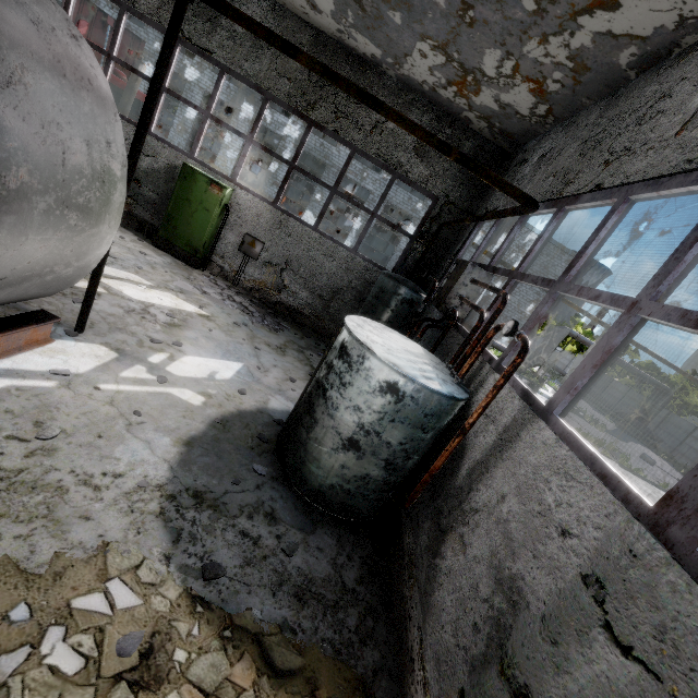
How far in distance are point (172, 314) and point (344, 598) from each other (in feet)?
19.2

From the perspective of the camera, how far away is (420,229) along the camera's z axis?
395 inches

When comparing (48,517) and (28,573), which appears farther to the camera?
(48,517)

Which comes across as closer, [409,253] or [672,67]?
[672,67]

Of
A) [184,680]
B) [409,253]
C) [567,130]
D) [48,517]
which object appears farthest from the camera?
[409,253]

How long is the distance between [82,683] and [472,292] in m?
6.56

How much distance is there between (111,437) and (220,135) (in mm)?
53608

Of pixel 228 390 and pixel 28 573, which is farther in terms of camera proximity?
pixel 228 390

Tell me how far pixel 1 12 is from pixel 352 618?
5.97 m

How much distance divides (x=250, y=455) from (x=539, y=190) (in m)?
6.43

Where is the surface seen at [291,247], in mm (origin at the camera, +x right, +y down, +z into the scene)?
(-1694, -3018, 10328)

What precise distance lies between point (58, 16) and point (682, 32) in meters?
6.66

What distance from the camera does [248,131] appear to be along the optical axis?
1204 inches

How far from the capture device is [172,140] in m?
31.0

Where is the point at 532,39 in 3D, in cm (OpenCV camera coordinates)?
(279, -470, 530)

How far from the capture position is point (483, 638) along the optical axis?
103 inches

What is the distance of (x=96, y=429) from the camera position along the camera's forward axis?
3.86 metres

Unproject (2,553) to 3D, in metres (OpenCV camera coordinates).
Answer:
(-2.54, 1.50, 2.56)

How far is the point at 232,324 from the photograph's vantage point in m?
8.16

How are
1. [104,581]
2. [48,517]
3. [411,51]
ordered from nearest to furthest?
[104,581] < [48,517] < [411,51]

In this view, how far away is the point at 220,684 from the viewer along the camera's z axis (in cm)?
253

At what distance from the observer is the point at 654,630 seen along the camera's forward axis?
5.74 ft

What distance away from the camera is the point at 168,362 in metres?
5.60
